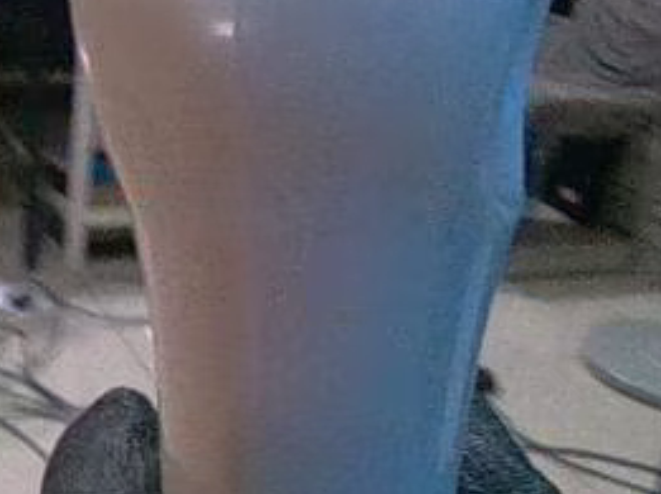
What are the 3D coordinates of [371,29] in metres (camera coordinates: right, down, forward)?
(0.002, -0.012, 0.058)

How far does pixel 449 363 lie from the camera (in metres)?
0.062

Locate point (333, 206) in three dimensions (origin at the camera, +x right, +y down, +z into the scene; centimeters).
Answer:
(0.0, -0.2, 5.8)

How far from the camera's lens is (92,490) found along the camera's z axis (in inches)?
2.77

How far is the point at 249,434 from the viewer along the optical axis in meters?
0.060

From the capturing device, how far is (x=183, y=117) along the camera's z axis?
58mm

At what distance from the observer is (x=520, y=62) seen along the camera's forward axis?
0.063 metres

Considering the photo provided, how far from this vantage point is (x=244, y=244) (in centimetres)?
5.8

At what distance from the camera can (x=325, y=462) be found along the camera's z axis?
6.1 cm

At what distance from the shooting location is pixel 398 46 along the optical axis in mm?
58

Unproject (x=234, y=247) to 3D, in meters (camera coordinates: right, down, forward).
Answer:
(-0.005, 0.000, 0.058)

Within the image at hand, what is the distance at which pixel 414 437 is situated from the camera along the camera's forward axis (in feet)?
0.203
